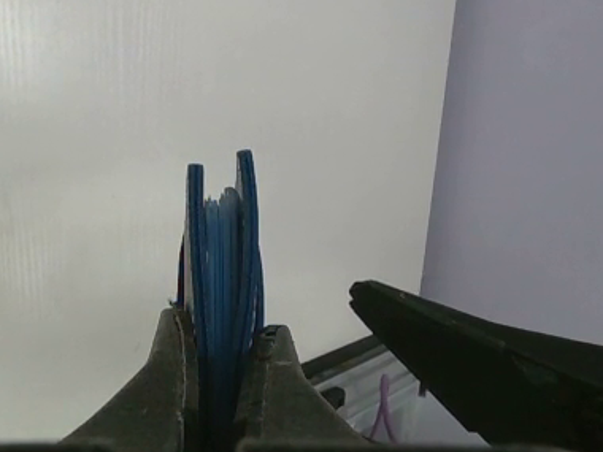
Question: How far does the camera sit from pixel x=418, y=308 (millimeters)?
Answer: 176

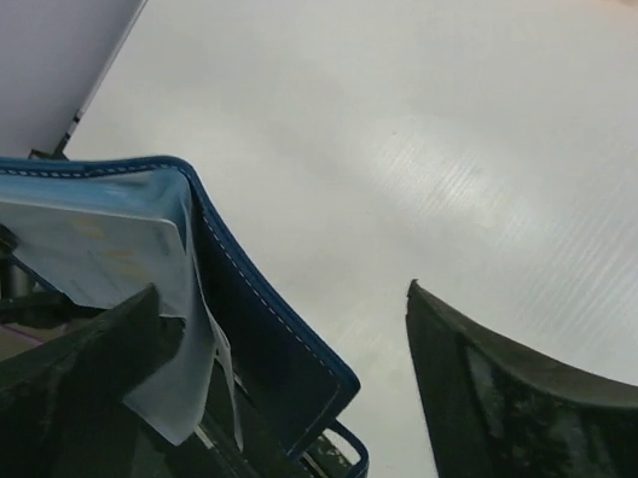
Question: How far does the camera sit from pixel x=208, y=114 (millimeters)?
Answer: 548

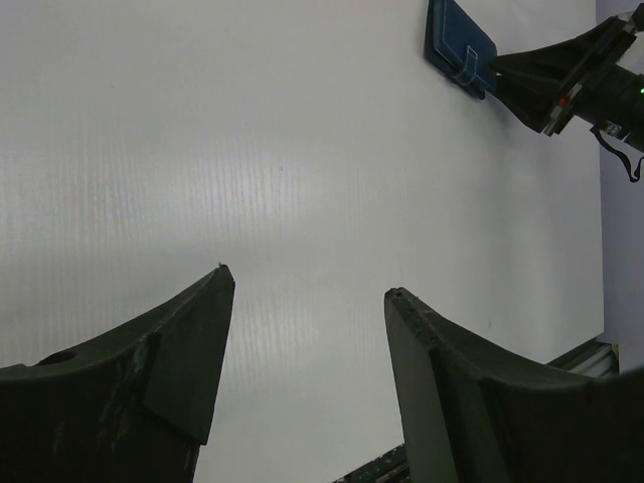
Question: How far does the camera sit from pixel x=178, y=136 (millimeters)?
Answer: 249

